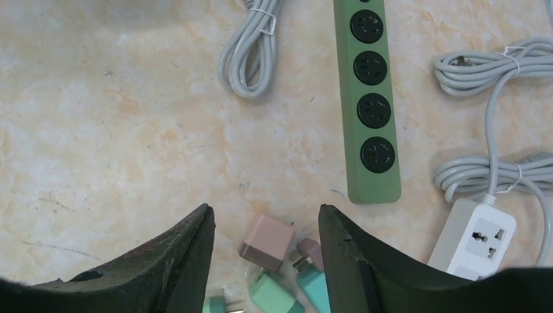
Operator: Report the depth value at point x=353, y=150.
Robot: roughly 34.3 centimeters
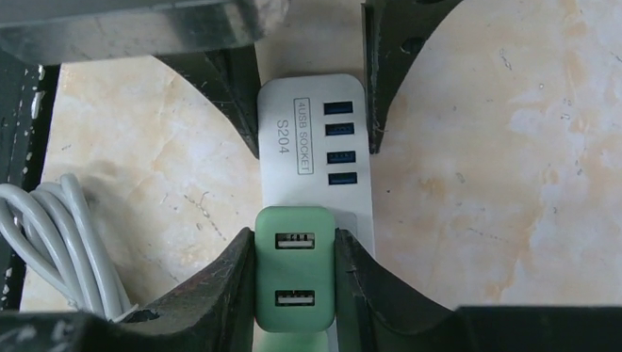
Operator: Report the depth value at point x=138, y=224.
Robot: roughly 21.9 centimeters
